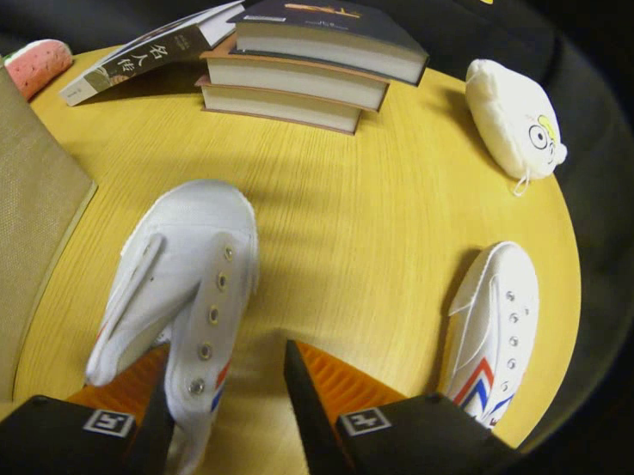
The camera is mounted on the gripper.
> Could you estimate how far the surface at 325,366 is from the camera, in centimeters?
~11.9 centimeters.
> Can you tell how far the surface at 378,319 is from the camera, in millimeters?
~192 millimeters.
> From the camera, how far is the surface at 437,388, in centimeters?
~17.3 centimeters.
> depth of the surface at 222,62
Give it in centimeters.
~20.6 centimeters.
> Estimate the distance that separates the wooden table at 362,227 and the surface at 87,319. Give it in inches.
~9.2 inches.
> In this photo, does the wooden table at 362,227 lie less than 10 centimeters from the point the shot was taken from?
No.
